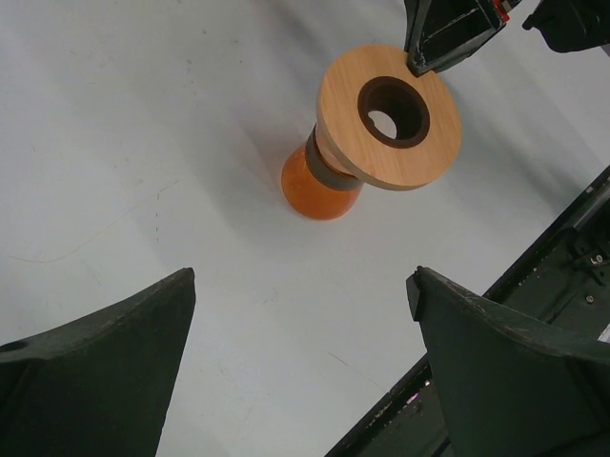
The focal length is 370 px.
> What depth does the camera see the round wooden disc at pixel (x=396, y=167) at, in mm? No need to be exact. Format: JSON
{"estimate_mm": 281}
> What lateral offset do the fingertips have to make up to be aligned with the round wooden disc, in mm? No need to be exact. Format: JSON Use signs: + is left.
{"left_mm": -69}
